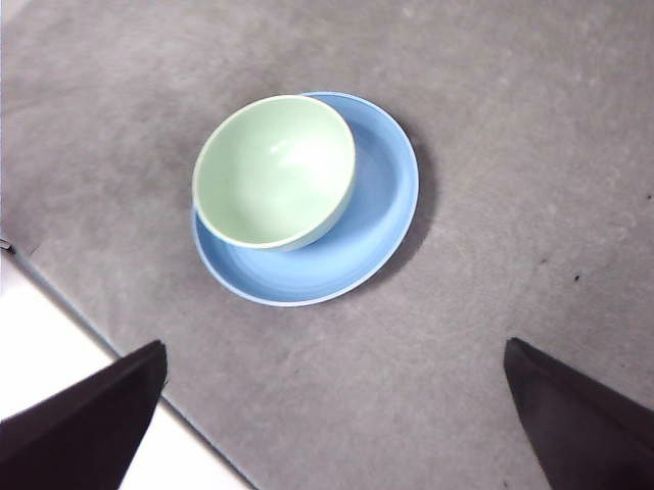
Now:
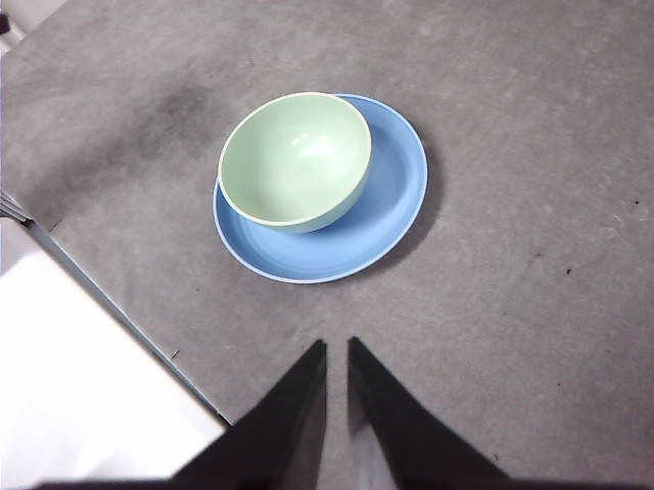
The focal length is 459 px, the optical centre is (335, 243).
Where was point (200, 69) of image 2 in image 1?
[172, 70]
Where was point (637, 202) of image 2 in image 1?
[649, 197]
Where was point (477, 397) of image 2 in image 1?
[484, 421]
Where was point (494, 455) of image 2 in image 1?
[503, 483]
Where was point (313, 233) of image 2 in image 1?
[301, 249]
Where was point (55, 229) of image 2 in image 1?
[34, 254]
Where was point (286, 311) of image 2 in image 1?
[277, 334]
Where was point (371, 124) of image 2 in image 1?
[354, 123]
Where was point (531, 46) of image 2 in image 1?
[526, 23]
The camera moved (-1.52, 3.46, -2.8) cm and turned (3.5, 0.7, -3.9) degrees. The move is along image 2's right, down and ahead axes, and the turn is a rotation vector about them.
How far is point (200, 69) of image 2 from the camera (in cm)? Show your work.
Match in image 1: (172, 70)
Lens distortion: small
Corrected for the turn = (172, 70) rotated by (-3.5, -0.7, 3.9) degrees = (180, 90)
Parallax in y = 90 - 69 = 21 px
Pixels from centre = 90 - 243 = -153 px
Depth = (focal length · move down - pixels from centre · move ahead) / parallax = (459 · 3.46 - (-153) · (-2.8)) / 21 = (1588.14 - 428.4) / 21 = 1159.74 / 21 = 55.2 cm
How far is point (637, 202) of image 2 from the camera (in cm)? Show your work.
Match in image 1: (649, 197)
Lens distortion: small
Corrected for the turn = (649, 197) rotated by (-3.5, -0.7, 3.9) degrees = (641, 246)
Parallax in y = 246 - 202 = 44 px
Pixels from centre = 246 - 243 = 3 px
Depth = (focal length · move down - pixels from centre · move ahead) / parallax = (459 · 3.46 - 3 · (-2.8)) / 44 = (1588.14 - (-8.4)) / 44 = 1596.54 / 44 = 36.3 cm
